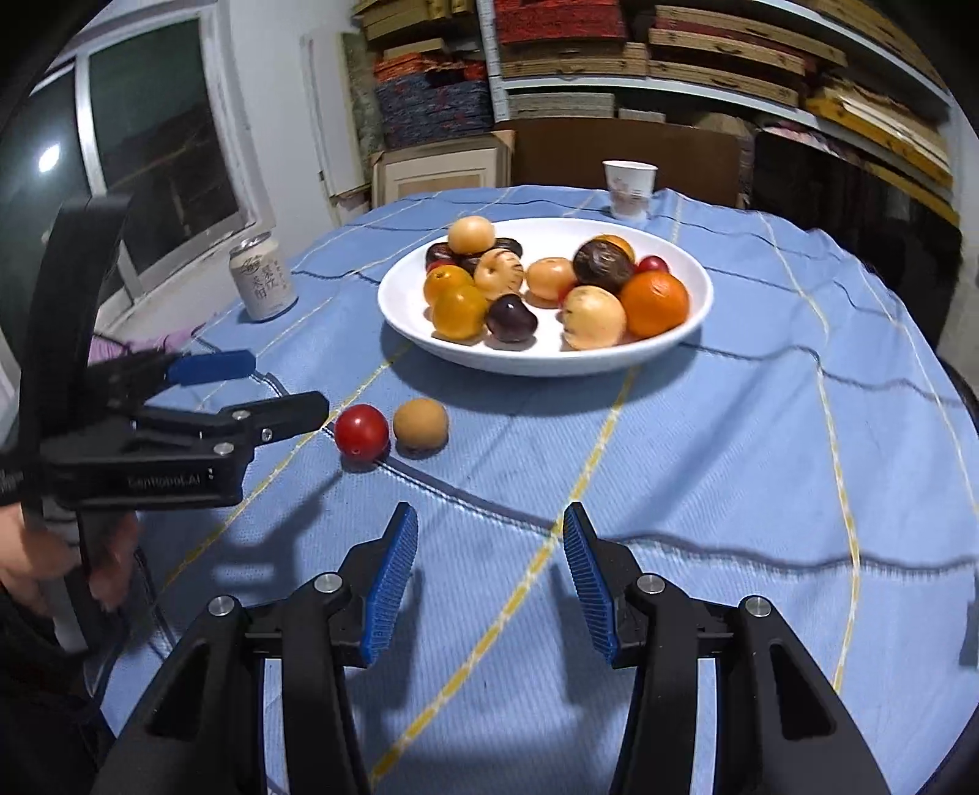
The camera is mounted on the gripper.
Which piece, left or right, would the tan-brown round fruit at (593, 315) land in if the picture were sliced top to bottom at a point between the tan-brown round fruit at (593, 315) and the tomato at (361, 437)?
right
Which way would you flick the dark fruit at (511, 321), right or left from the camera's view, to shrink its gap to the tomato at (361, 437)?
left
